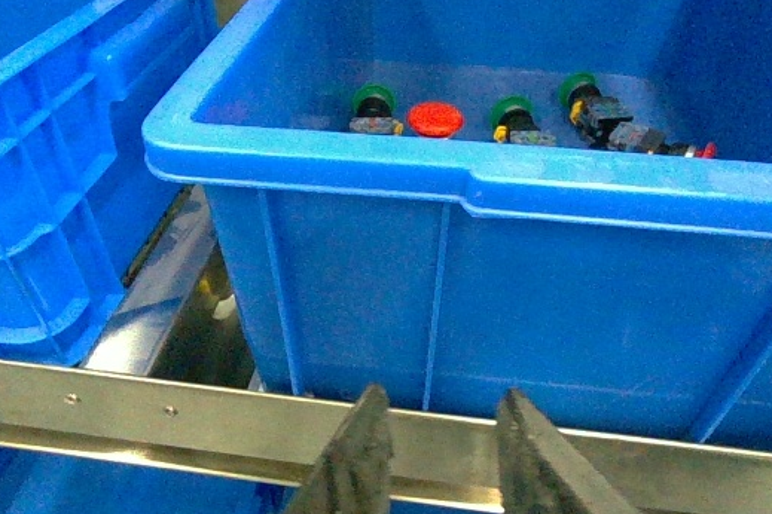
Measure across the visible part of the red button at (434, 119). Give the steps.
Real span ≈ 4.7 cm
Opposite edges: (408, 119), (463, 119)
Span in pixels = 463 − 408 = 55 px
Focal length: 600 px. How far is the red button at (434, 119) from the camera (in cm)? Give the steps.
Distance = focal length × real span / span in pixels = 600 × 4.7 / 55 = 51.3 cm
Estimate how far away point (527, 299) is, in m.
0.235
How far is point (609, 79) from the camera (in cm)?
61.5
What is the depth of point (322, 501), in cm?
7.1
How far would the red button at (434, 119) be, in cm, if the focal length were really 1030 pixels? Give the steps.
Distance = focal length × real span / span in pixels = 1030 × 4.7 / 55 = 88.0 cm
